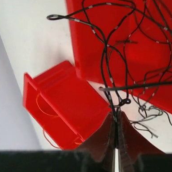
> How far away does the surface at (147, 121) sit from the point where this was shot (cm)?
27.7
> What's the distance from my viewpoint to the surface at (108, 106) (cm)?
29.3
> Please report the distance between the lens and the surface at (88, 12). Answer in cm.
17.0
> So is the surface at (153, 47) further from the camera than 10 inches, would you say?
no
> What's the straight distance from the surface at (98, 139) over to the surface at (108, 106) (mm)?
208
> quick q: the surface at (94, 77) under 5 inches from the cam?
no
